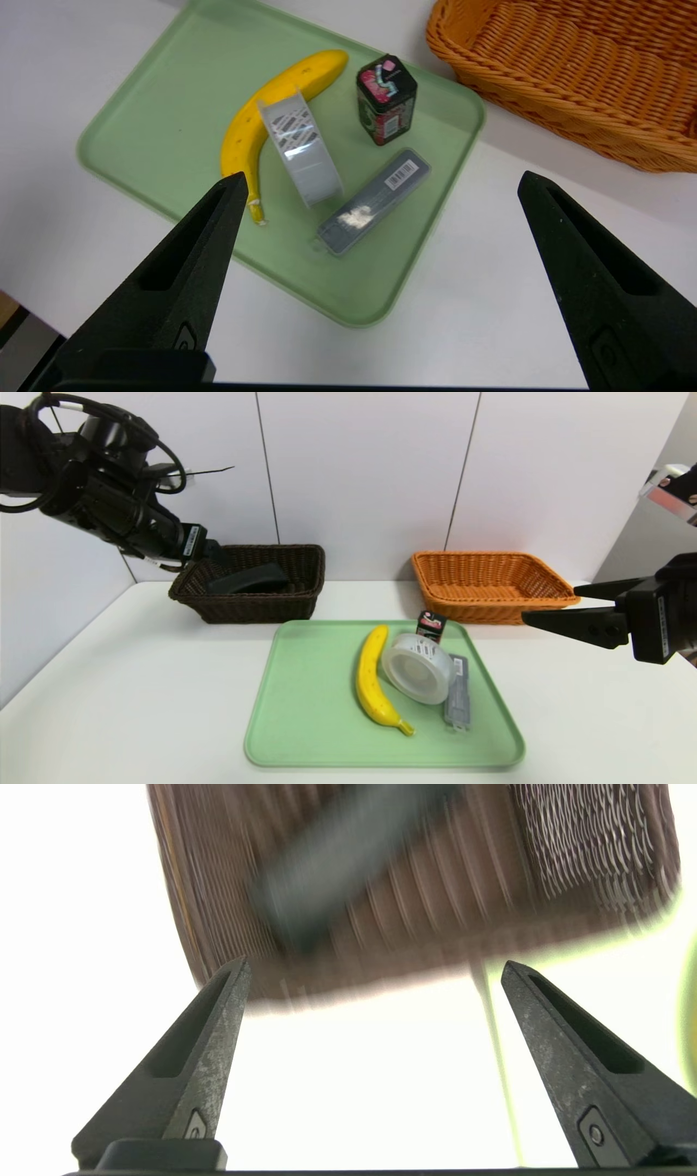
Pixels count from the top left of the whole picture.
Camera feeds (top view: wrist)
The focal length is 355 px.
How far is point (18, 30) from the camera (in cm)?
44.6
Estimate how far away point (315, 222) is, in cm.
35.0
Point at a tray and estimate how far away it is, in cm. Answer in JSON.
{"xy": [163, 136], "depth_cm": 38.9}
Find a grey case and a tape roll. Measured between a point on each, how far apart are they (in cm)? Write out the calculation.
Grey case: pixel (375, 202), depth ≈ 33.8 cm
Tape roll: pixel (302, 146), depth ≈ 27.1 cm
Offset in the image plane ≈ 7.4 cm
Depth offset = 33.8 - 27.1 = 6.7 cm
Distance = √(offset in the image plane² + depth offset²) = √(7.4² + 6.7²) = 10.0 cm
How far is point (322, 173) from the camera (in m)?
0.277
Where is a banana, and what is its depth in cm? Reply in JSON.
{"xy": [243, 139], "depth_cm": 34.2}
